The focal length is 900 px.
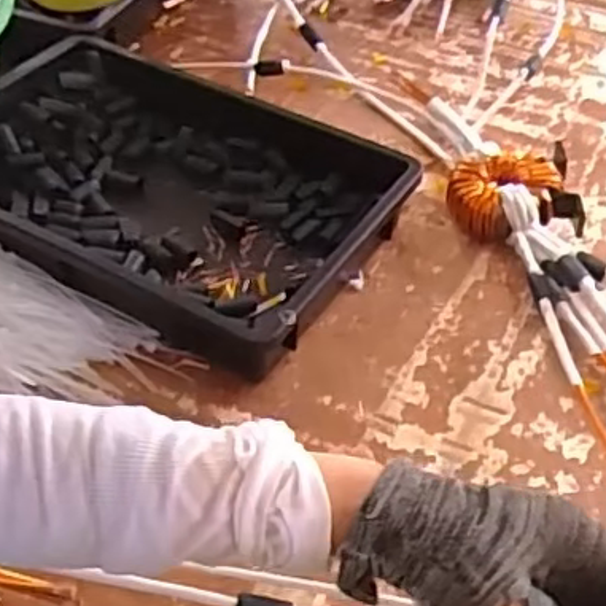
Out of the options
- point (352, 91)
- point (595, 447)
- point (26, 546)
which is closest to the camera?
point (26, 546)

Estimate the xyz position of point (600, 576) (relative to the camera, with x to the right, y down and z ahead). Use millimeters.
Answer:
(118, 109, 349)

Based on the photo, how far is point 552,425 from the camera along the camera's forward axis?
62.4 cm

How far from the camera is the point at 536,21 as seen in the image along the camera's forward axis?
1044mm

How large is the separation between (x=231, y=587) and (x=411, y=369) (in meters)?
0.234

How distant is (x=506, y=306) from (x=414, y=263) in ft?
0.280

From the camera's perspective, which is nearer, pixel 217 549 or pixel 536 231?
pixel 217 549

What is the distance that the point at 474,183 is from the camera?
74.8 centimetres

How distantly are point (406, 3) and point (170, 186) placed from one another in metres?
0.409

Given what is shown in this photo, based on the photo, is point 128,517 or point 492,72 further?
point 492,72

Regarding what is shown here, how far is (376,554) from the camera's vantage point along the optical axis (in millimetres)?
351

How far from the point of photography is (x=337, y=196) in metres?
0.771

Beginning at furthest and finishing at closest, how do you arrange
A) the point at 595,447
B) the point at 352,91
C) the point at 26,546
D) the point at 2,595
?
the point at 352,91 > the point at 595,447 > the point at 2,595 > the point at 26,546

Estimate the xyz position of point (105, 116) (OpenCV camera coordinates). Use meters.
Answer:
(-0.179, -0.169, 0.843)

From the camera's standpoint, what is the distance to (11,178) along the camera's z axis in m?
0.771

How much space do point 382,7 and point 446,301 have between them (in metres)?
0.466

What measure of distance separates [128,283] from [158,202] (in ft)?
0.520

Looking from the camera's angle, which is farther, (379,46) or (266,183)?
(379,46)

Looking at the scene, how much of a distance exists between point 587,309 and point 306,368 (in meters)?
0.226

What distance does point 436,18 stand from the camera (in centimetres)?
104.0

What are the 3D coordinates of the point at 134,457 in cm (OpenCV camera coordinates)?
(-6.9, 6.3, 36.7)

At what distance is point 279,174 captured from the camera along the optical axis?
78.7 cm

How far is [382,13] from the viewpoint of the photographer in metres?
1.036
